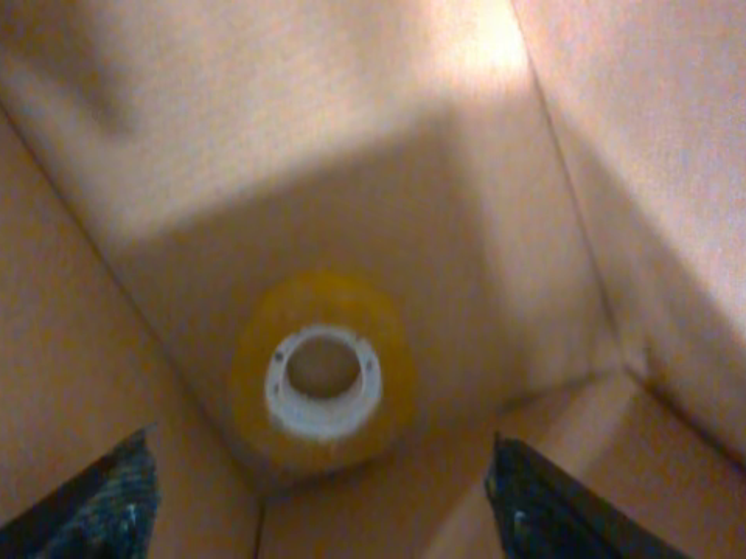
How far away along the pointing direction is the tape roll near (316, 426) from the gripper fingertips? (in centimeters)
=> 5.7 cm.
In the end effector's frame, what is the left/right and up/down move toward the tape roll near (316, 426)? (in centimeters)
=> Left: 0.4 cm / down: 4.1 cm.
